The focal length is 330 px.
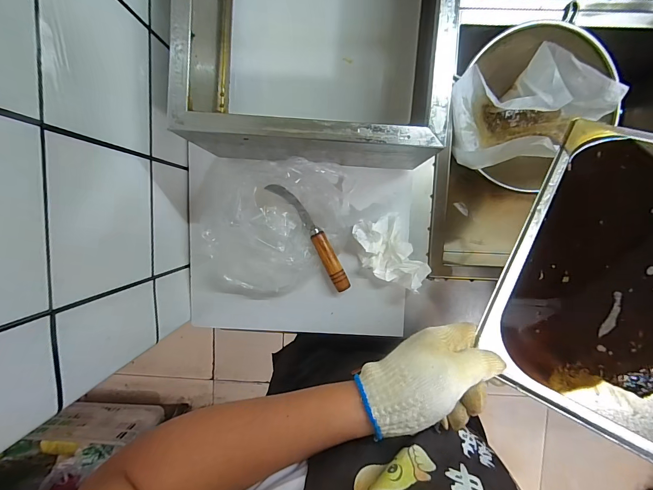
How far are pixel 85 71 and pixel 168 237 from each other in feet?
0.744

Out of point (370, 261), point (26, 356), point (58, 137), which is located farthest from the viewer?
point (370, 261)

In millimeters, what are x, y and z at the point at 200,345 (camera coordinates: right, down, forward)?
(-787, 629, 2044)

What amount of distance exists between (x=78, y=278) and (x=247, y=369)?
167.9 cm

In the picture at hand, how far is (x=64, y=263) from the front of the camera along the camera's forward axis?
0.304 m

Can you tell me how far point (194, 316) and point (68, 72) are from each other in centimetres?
37.9

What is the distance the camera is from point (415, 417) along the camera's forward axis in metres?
0.269

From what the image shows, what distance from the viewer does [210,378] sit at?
1868mm

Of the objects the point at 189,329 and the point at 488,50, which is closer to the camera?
the point at 488,50

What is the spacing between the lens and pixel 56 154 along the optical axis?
290 millimetres

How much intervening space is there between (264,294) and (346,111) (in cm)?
32.5

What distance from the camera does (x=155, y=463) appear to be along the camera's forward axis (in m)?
0.290

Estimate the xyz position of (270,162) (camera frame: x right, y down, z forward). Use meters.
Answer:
(-0.076, -0.112, 0.445)

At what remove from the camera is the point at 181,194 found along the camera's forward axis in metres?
0.520

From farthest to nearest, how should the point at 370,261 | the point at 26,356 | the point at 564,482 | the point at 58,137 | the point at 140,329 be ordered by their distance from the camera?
the point at 564,482
the point at 370,261
the point at 140,329
the point at 58,137
the point at 26,356

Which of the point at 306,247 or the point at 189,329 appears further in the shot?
the point at 189,329

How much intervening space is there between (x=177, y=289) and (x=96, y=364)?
181 mm

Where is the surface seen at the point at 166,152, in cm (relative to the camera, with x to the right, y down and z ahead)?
(-23.0, -13.3, 47.1)

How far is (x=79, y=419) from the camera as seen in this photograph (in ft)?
6.784

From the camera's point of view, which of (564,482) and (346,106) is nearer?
(346,106)

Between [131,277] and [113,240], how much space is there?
2.15 inches

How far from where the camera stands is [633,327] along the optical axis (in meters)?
0.412

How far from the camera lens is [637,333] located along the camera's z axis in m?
0.414
